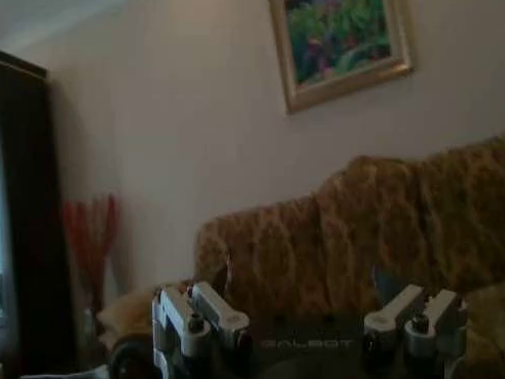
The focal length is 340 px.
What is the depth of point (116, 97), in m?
2.42
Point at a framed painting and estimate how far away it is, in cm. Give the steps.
Location: (338, 15)
Endpoints: (278, 47), (401, 4)
Size in pixels = sqrt((401 - 278)^2 + (47 - 4)^2) = 130 px
Real size: about 77.8 cm
Distance from the camera = focal length * real size / size in pixels = 340 * 77.8 / 130 = 203.5 cm
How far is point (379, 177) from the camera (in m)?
1.75
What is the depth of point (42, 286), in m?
2.21
